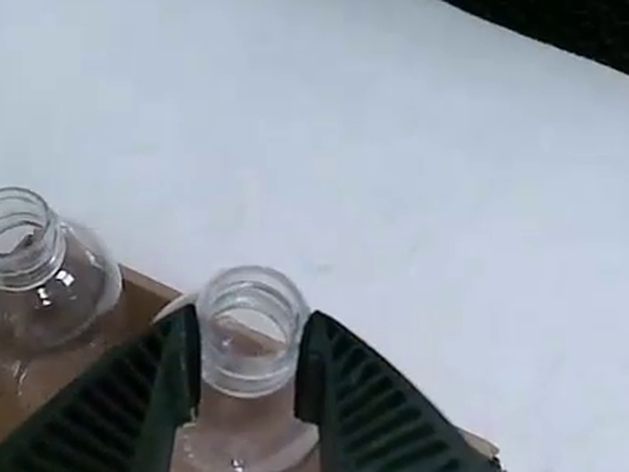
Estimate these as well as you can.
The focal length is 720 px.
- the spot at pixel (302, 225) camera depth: 31.6 centimeters
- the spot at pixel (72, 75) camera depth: 35.1 centimeters
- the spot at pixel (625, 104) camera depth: 39.8 centimeters
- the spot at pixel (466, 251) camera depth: 32.1 centimeters
